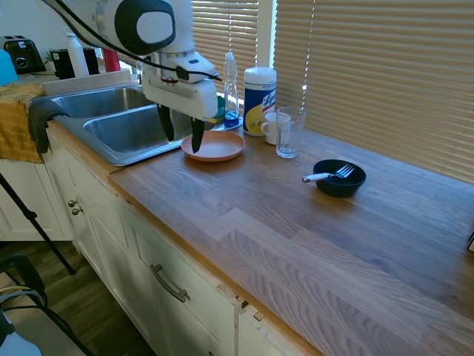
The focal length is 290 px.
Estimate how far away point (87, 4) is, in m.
0.44
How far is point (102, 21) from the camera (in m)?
0.43
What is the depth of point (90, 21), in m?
0.45
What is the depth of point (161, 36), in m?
0.47
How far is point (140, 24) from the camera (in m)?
0.43
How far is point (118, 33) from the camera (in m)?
0.43
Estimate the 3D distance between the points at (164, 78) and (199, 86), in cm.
8.2
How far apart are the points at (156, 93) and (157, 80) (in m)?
0.03
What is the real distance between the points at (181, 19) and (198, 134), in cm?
22.0
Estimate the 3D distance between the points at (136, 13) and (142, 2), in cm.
2.0
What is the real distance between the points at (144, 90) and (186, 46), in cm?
16.7
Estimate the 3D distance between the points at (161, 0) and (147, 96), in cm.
23.2
